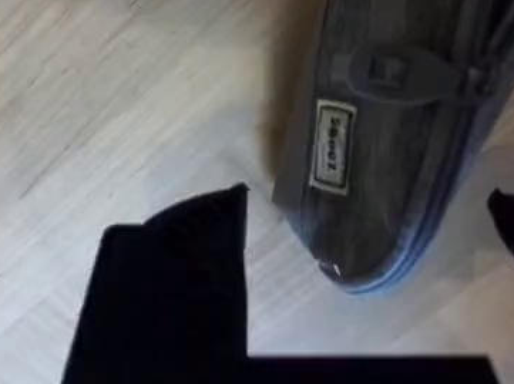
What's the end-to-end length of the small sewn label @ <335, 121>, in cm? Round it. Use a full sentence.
The longest side of the small sewn label @ <335, 121> is approximately 4 cm.

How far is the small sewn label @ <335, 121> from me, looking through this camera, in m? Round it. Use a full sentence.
From the viewpoint of this photo, the small sewn label @ <335, 121> is 0.21 m away.

